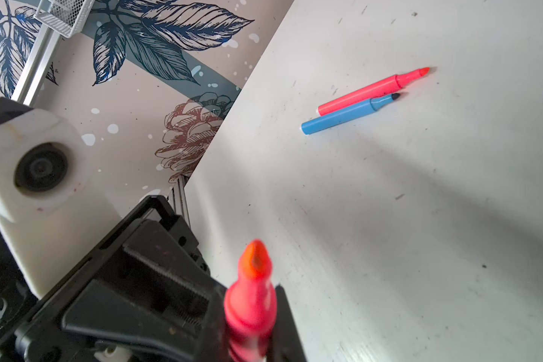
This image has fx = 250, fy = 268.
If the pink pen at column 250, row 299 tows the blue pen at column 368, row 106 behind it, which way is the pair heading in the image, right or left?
left
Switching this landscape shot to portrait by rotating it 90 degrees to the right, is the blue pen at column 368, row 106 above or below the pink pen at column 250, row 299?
below
